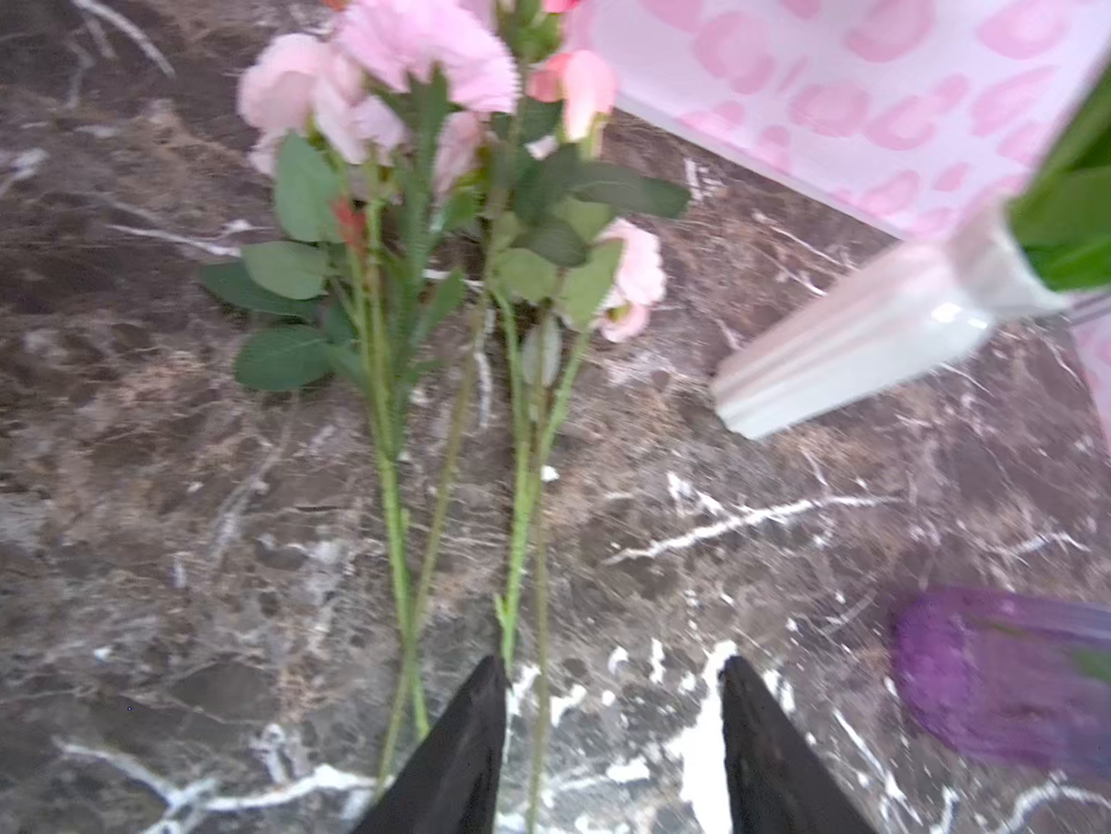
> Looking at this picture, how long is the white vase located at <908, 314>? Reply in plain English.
I'd say 17.6 centimeters.
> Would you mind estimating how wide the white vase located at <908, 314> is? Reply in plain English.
Around 5.6 centimeters across.
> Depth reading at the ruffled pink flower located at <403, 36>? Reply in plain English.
The depth is 18.7 centimeters.
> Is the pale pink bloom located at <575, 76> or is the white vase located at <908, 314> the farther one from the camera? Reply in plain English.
The pale pink bloom is more distant.
